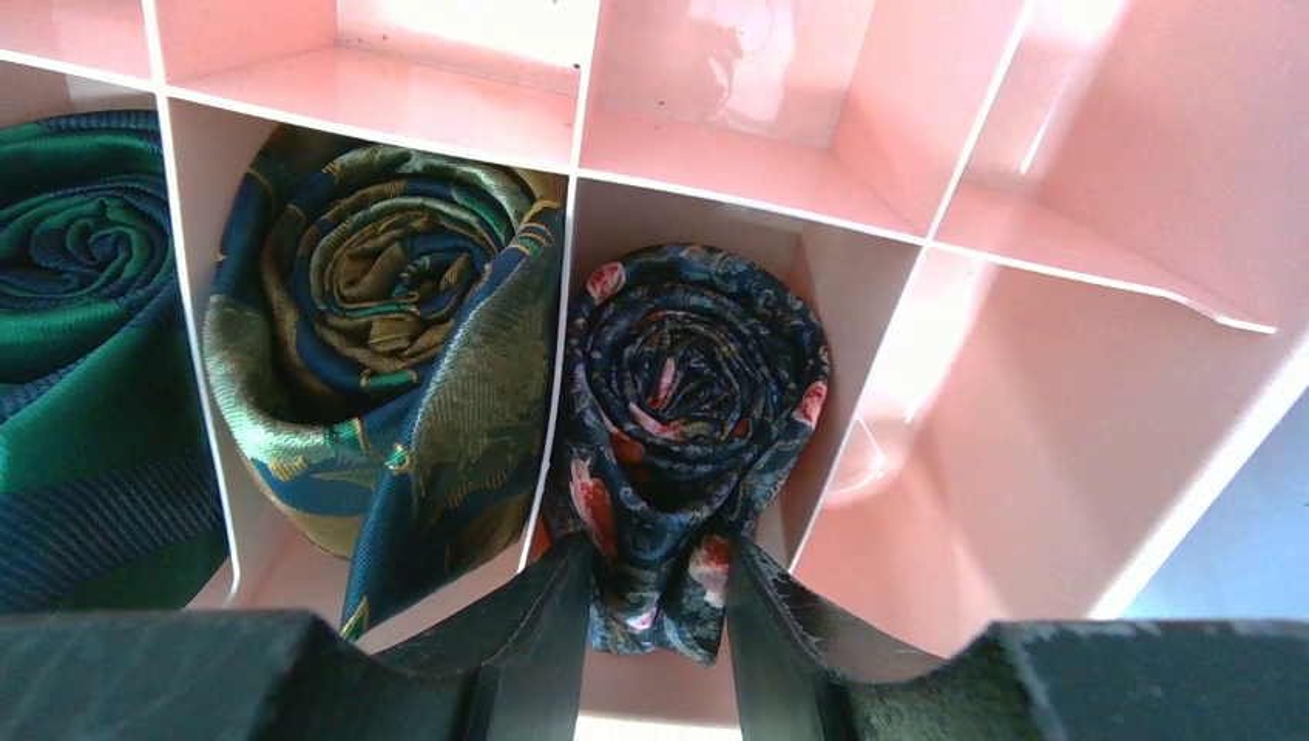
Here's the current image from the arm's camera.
For a two-finger grasp, how wide is the fabric @ (696, 363)? (in meters) Round it. Format: JSON
Answer: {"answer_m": 0.05}
How far does the fabric @ (696, 363) extend at its longest? (in meters) Round it. Format: JSON
Answer: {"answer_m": 0.09}
Let me know the depth of the fabric @ (696, 363). (in meters) Round it. Format: JSON
Answer: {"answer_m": 0.15}
